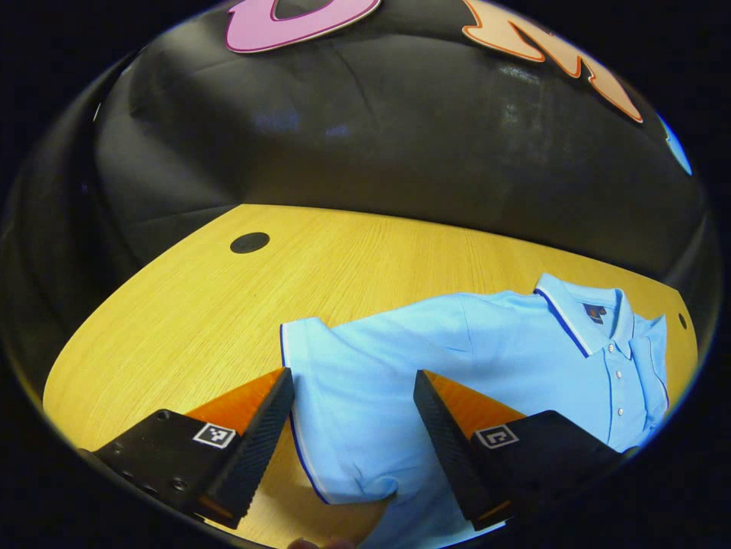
* **camera range to the point at (x=395, y=223) (centimeters):** 31.7
* **depth of the point at (x=187, y=230) (centimeters):** 39.0
* **camera-to-point at (x=394, y=278) distance (centimeters):** 21.9
* **the point at (x=240, y=112) vs the point at (x=442, y=341) closest:** point at (x=442, y=341)
* **measured depth of the point at (x=421, y=171) (centimeters):** 28.6
* **distance camera to the point at (x=413, y=304) (centimeters):** 18.7
* **direct distance the point at (x=240, y=112)–the point at (x=394, y=278) (centimeters):** 35.5
